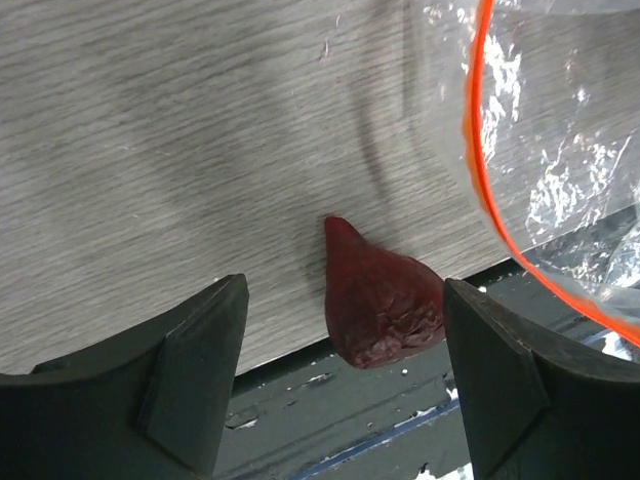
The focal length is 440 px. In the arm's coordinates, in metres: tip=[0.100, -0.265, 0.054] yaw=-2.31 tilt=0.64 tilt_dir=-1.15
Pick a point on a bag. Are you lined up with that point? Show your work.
Bag: at (621, 97)
Going straight down, the gripper lands at: (320, 259)
Offset right in the image ≈ 0.146 m
Offset up in the image ≈ 0.063 m
Image right, in the arm's axes = (cos(yaw), sin(yaw)) = (cos(-2.31), sin(-2.31)) = (-0.674, -0.739)
Image up, in the arm's axes = (-sin(yaw), cos(yaw)) = (0.739, -0.674)
Move = offset right × image right + offset up × image up = 0.146 × (-0.674, -0.739) + 0.063 × (0.739, -0.674) = (-0.052, -0.150) m
Goal = tip + move = (0.100, -0.265) + (-0.052, -0.150) = (0.048, -0.415) m
Length of the move = √((-0.052)² + (-0.150)²) = 0.159 m
Lined up (within 0.02 m)? 0.159 ≥ 0.02, so no
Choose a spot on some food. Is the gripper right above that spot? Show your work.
Food: at (385, 320)
Going straight down, the gripper lands at: (320, 259)
Offset right in the image ≈ 0.016 m
Offset up in the image ≈ -0.013 m
Image right, in the arm's axes = (cos(yaw), sin(yaw)) = (cos(-2.31), sin(-2.31)) = (-0.674, -0.739)
Image up, in the arm's axes = (-sin(yaw), cos(yaw)) = (0.739, -0.674)
Move = offset right × image right + offset up × image up = 0.016 × (-0.674, -0.739) + (-0.013) × (0.739, -0.674) = (-0.020, -0.003) m
Goal = tip + move = (0.100, -0.265) + (-0.020, -0.003) = (0.080, -0.268) m
Length of the move = √((-0.020)² + (-0.003)²) = 0.02022 m
Lined up (within 0.02 m)? 0.02022 ≥ 0.02, so no
